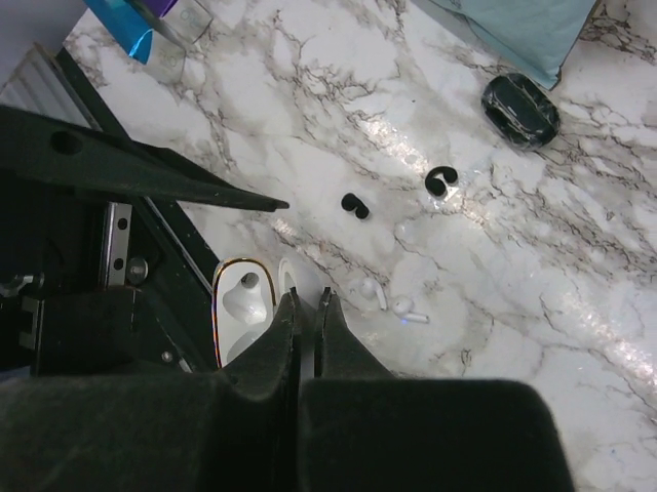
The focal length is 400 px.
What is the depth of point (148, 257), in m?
0.442
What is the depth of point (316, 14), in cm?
40.1
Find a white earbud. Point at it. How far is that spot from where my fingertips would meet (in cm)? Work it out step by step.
Where the fingertips would meet: at (314, 301), depth ≈ 14.9 cm
White earbud: at (402, 304), depth ≈ 34.2 cm
Forward = object depth - fingertip depth = 34.2 - 14.9 = 19.3 cm
Right of the fingertips ≈ 6.7 cm
Down from the fingertips ≈ 2.9 cm
Distance = √(forward² + right² + down²) = √(19.3² + 6.7² + 2.9²) = 20.6 cm
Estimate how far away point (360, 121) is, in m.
0.374
